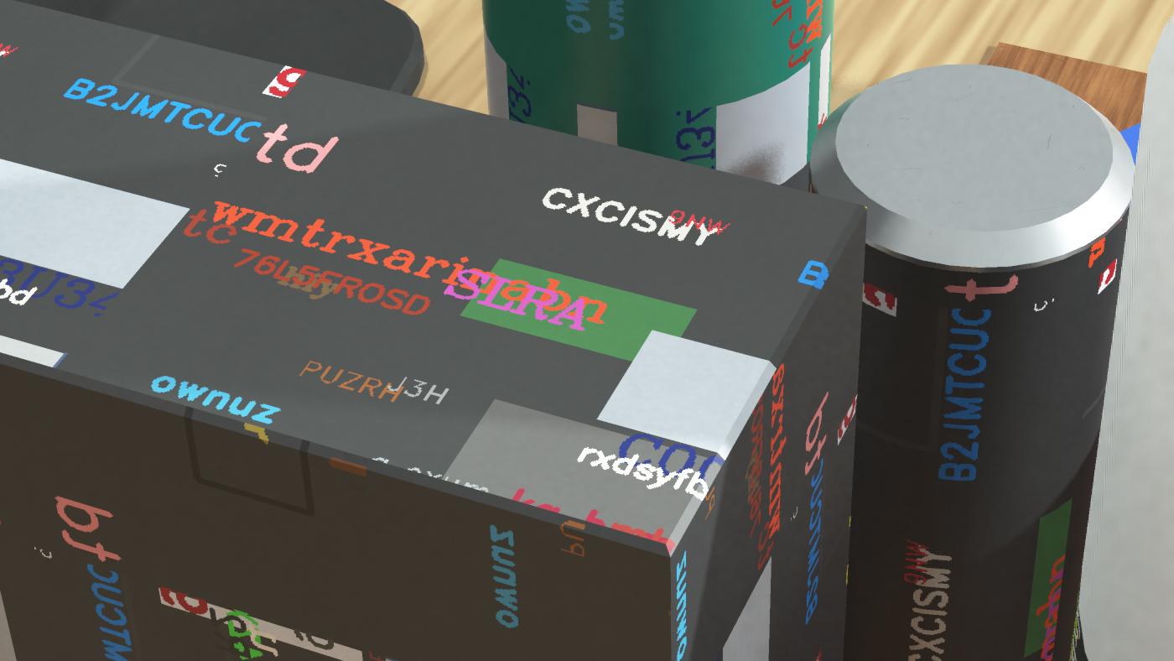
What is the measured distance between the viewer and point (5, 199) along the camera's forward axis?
30.9 cm

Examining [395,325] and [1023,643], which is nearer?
[395,325]

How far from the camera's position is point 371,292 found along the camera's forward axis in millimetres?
295

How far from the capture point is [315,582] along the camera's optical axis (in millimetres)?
291

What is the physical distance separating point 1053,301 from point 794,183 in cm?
16.7

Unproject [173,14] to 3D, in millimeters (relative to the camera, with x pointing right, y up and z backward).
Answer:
(-105, 80, -711)

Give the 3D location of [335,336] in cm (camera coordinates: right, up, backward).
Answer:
(-2.6, -0.1, -29.0)

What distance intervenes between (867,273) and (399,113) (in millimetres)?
147

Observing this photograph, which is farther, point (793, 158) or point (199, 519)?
point (793, 158)

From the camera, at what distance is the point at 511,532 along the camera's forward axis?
273 mm

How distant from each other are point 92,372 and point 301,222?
0.101 feet

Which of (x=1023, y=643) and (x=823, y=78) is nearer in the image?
(x=1023, y=643)

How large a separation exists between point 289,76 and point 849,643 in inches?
8.52

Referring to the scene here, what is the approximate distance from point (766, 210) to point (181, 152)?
66mm

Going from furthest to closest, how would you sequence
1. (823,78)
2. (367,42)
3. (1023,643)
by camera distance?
1. (367,42)
2. (823,78)
3. (1023,643)

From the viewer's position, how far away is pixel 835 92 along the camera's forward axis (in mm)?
695

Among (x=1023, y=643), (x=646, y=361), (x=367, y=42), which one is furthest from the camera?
(x=367, y=42)

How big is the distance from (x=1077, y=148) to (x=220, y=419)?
21.2 cm

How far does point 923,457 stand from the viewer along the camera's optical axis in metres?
0.467

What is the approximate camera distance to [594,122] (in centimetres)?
58.3

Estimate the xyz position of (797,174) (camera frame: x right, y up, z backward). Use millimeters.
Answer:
(46, 34, -607)

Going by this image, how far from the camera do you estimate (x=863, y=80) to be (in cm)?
69.9

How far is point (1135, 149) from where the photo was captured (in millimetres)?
628
